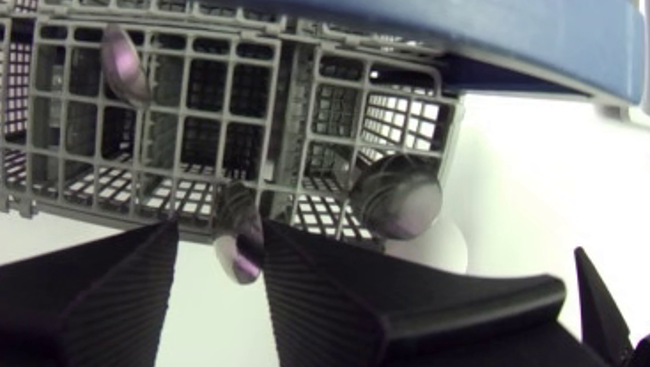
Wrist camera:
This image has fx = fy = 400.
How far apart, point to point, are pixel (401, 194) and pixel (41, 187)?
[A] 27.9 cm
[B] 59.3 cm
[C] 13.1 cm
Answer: C
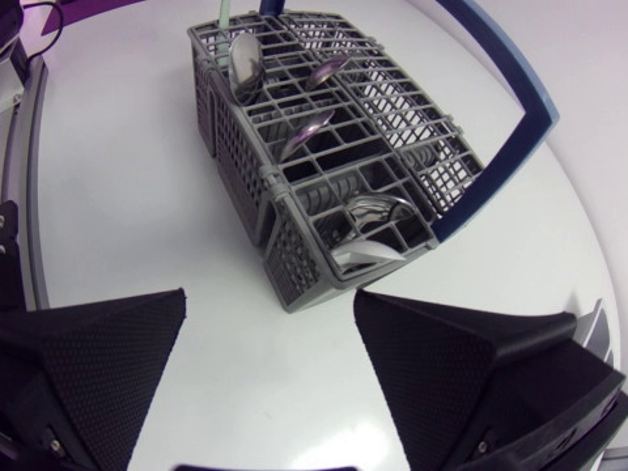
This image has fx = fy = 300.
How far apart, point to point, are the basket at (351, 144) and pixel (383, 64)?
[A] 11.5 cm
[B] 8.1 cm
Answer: A
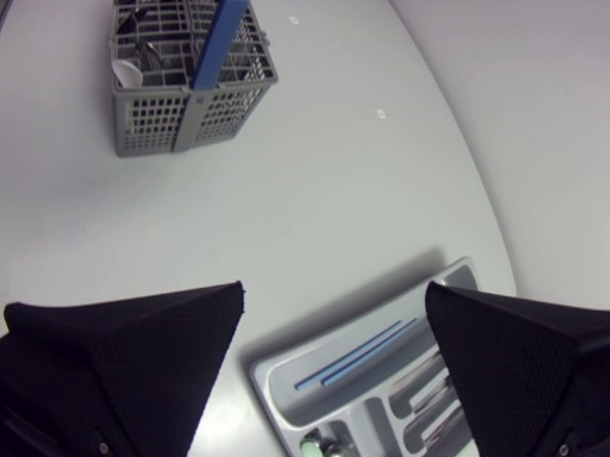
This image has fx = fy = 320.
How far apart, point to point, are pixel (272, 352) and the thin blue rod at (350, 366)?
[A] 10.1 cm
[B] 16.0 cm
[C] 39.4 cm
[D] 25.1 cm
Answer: A
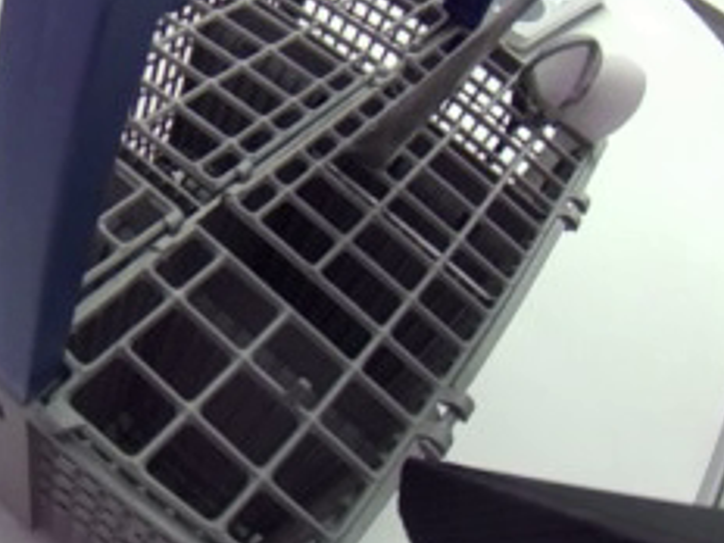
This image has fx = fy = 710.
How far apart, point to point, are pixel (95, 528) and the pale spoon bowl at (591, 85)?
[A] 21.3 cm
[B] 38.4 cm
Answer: A
